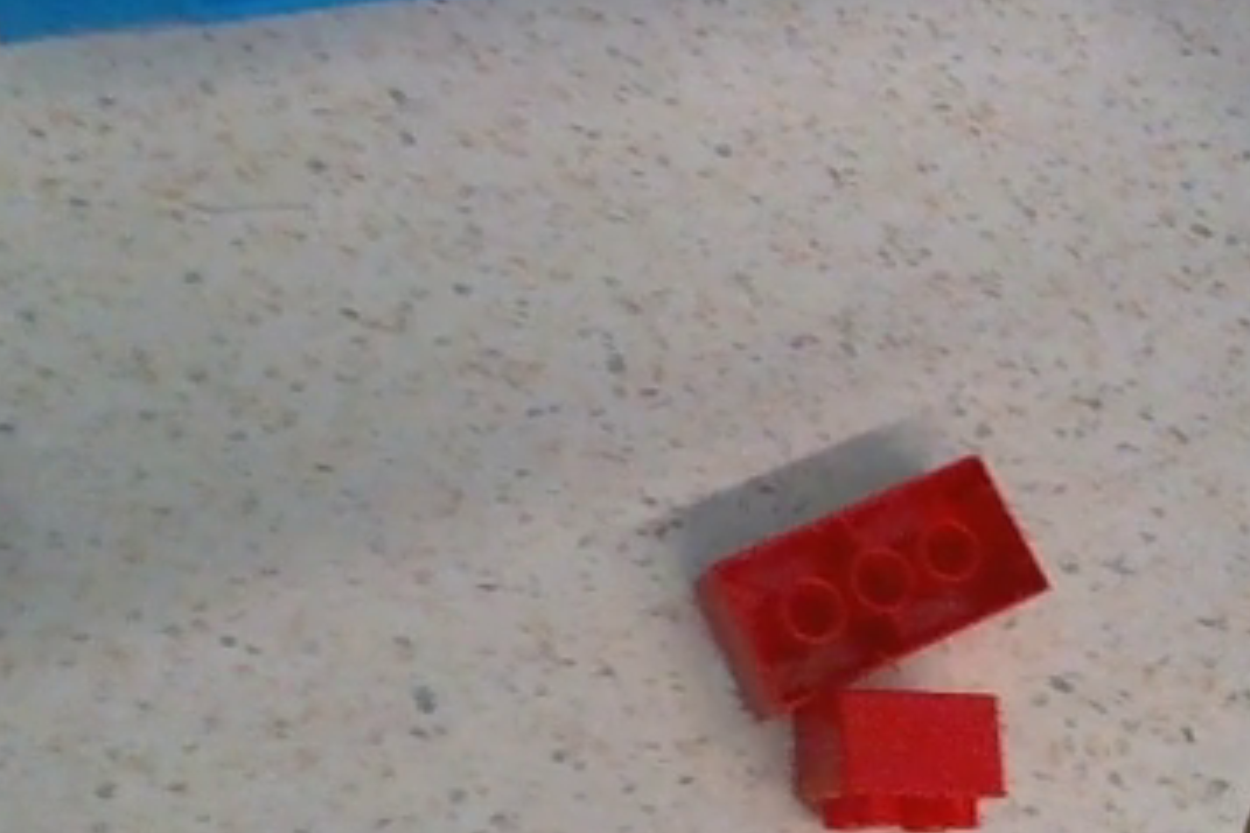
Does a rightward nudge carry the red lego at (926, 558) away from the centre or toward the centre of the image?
away from the centre
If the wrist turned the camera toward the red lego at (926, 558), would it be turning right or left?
right
